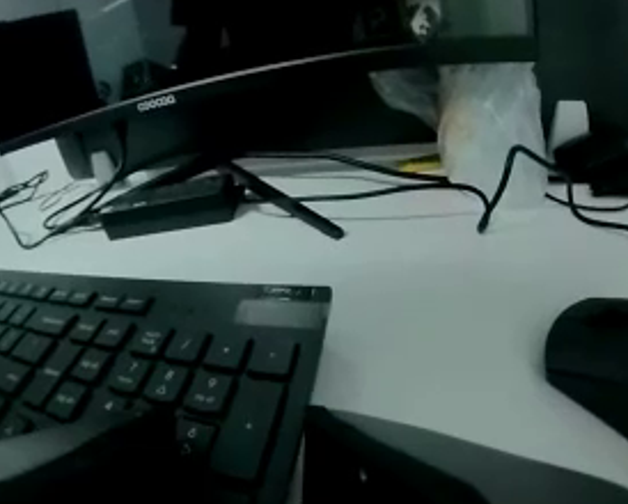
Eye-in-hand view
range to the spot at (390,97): 31.2 cm
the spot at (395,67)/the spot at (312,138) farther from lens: The spot at (312,138)
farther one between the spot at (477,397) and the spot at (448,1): The spot at (448,1)
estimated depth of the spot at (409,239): 23.4 cm
